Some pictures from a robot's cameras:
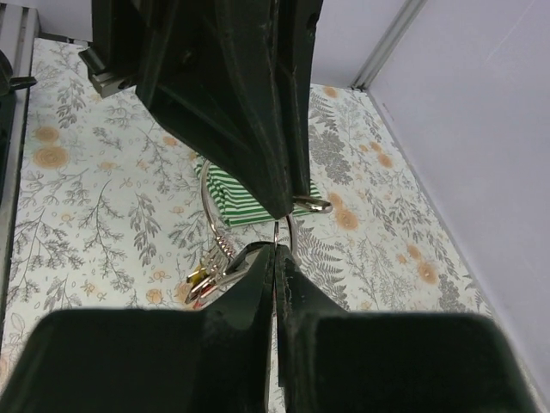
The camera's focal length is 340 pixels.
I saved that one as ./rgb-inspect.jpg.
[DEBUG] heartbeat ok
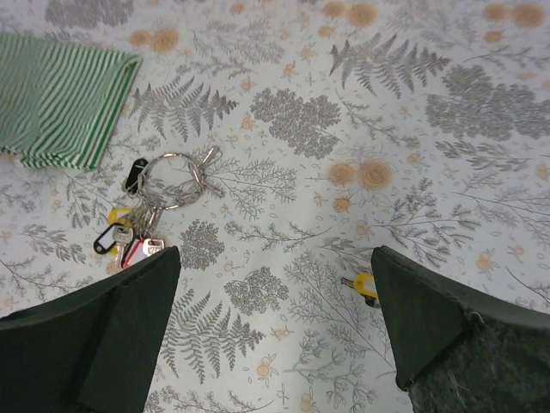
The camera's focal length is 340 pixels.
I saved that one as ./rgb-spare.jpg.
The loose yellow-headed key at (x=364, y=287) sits 37.7 centimetres from the camera.
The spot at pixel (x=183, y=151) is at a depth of 44.9 centimetres.
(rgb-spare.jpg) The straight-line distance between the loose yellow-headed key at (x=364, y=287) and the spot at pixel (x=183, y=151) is 28.8 centimetres.
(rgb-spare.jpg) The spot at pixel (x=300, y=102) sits 44.7 centimetres from the camera.
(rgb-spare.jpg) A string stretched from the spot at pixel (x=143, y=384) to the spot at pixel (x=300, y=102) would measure 39.8 centimetres.
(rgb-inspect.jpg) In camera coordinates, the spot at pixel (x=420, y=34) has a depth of 74.8 centimetres.
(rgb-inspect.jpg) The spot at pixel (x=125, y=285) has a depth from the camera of 38.7 centimetres.
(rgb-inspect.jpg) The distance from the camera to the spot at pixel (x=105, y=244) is 40.3 centimetres.
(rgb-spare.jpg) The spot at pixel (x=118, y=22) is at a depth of 51.6 centimetres.
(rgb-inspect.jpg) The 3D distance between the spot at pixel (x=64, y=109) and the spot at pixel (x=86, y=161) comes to 10.0 centimetres.
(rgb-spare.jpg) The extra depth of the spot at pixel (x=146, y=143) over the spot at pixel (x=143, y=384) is 34.9 centimetres.
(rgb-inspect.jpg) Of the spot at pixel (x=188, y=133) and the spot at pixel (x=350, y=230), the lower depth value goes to the spot at pixel (x=188, y=133).
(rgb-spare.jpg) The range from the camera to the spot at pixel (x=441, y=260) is 37.9 centimetres.
